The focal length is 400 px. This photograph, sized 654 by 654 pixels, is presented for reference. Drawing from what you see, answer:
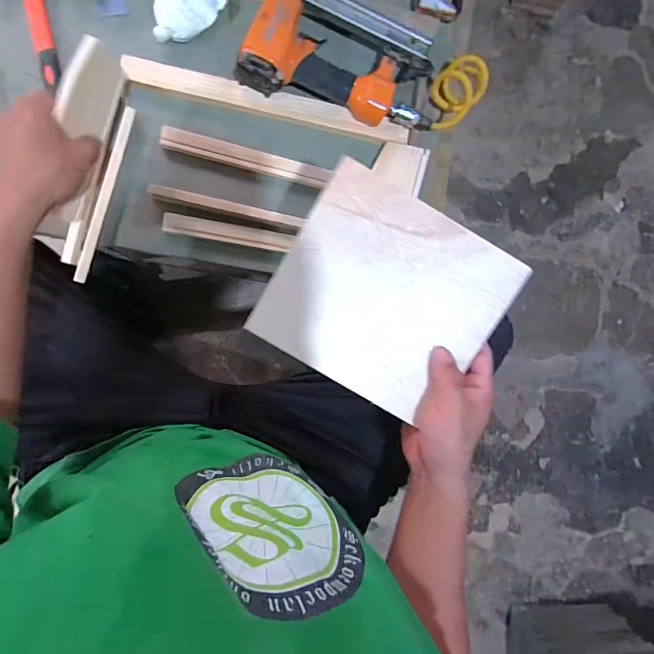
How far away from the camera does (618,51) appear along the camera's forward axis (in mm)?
1216

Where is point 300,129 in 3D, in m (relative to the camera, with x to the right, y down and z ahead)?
(-0.041, -0.278, 0.550)

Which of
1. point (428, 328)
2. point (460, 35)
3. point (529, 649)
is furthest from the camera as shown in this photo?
point (529, 649)

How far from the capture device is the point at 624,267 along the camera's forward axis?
124.0 centimetres

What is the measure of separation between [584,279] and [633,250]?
18.2 cm

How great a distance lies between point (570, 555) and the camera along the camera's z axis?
117.9 cm

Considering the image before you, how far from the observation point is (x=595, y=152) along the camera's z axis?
1.23m

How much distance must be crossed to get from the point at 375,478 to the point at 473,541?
843 mm

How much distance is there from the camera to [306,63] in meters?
0.50

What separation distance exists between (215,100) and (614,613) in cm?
161.2

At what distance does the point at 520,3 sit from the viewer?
3.704 ft

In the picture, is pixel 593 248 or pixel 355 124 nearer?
pixel 355 124

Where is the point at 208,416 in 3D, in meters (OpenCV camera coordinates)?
(-0.158, 0.117, 0.515)

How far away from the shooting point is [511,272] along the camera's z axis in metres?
0.39

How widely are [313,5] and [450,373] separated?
1.668 ft

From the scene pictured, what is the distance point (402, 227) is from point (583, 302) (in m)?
1.07

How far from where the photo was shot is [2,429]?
300 millimetres

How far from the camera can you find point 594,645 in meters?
1.21

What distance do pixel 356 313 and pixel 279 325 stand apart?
7.9cm

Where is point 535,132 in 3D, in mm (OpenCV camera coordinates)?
(593, -564, 1191)

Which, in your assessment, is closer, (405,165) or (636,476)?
(405,165)

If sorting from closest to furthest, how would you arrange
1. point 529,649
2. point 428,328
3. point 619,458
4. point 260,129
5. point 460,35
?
point 428,328
point 260,129
point 460,35
point 529,649
point 619,458
